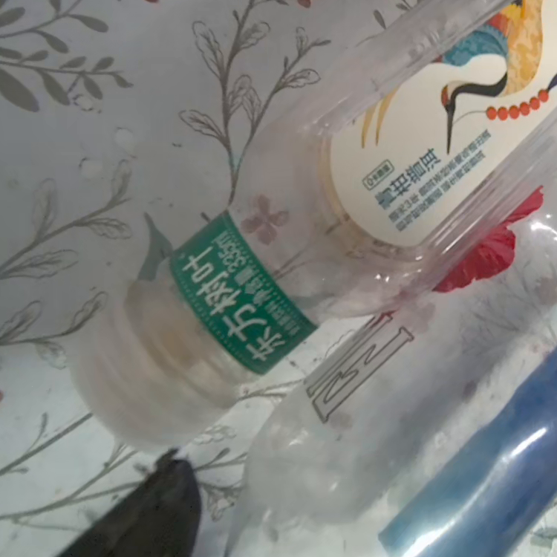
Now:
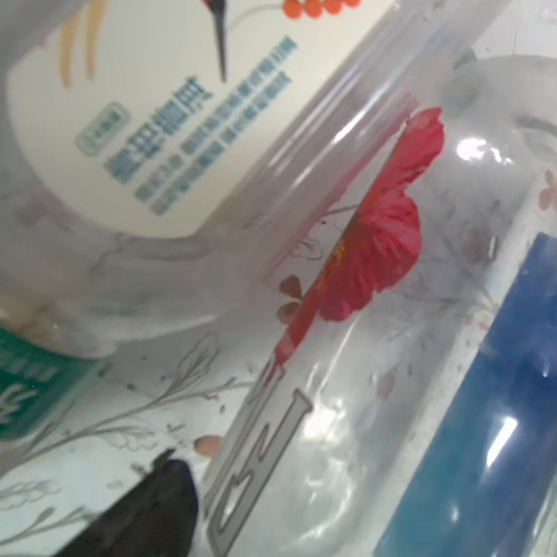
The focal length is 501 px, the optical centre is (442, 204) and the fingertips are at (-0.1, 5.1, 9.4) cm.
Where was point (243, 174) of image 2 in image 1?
[449, 211]
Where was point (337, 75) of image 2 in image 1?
[510, 156]
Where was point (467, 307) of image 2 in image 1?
[530, 336]
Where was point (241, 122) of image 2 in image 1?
[454, 179]
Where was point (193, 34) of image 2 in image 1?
[435, 123]
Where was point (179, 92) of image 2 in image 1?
[423, 157]
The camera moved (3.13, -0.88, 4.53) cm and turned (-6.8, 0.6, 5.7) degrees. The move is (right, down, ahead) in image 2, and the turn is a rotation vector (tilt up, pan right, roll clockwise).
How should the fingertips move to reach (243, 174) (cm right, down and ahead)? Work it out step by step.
In image 1: (449, 211)
Lens distortion: small
Without the rotation = (449, 211) rotated by (6.8, -0.6, -5.7) degrees = (441, 151)
Parallax in x = 441 - 243 = 198 px
Pixels from centre = 441 - 442 = -1 px
Depth = (focal length * move right - pixels from centre * move ahead) / parallax = (501 * 3.13 - (-1) * 4.53) / 198 = (1568.13 - (-4.53)) / 198 = 1572.66 / 198 = 7.9 cm
Right of the camera = (x - centre x) * depth / focal length = (243 - 442) * 7.9 / 501 = -3.1 cm
Down from the camera = (y - centre y) * depth / focal length = (174 - 204) * 7.9 / 501 = -0.5 cm
From the fingertips = (right, down, depth) - fingertips = (-3.1, -0.5, 7.9) - (-0.1, 5.1, 9.4) = (-3.0, -5.6, -1.5) cm
Between the fingers? no
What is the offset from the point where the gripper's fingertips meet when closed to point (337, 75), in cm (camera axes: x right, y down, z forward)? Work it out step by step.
In image 1: (510, 156)
Lens distortion: small
Without the rotation = (510, 156) rotated by (6.8, -0.6, -5.7) degrees = (498, 89)
Parallax in x = 498 - 337 = 161 px
Pixels from centre = 498 - 442 = 56 px
Depth = (focal length * move right - pixels from centre * move ahead) / parallax = (501 * 3.13 - 56 * 4.53) / 161 = (1568.13 - 253.68) / 161 = 1314.45 / 161 = 8.2 cm
Right of the camera = (x - centre x) * depth / focal length = (337 - 442) * 8.2 / 501 = -1.7 cm
Down from the camera = (y - centre y) * depth / focal length = (75 - 204) * 8.2 / 501 = -2.1 cm
From the fingertips = (right, down, depth) - fingertips = (-1.7, -2.1, 8.2) - (-0.1, 5.1, 9.4) = (-1.6, -7.2, -1.2) cm
Between the fingers? no
